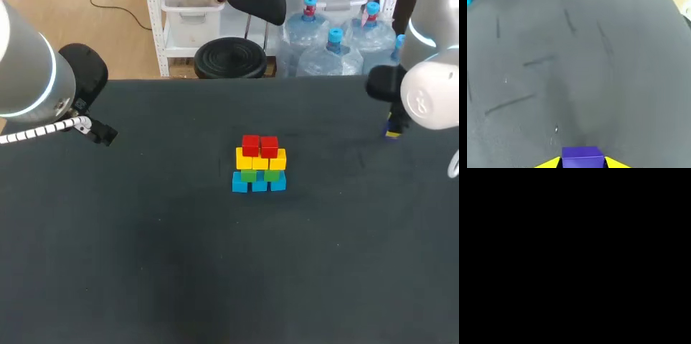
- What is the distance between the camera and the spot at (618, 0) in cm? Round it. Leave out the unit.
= 17
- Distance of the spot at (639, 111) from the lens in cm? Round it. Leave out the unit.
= 15
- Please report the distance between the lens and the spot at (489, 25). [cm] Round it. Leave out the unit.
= 14
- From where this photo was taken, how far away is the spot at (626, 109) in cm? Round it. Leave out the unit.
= 15
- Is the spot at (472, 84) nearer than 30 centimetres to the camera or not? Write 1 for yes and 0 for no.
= 1
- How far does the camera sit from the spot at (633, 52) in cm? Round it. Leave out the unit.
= 16
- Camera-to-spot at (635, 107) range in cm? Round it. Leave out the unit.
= 15
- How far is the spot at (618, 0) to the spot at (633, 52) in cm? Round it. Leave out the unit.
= 8
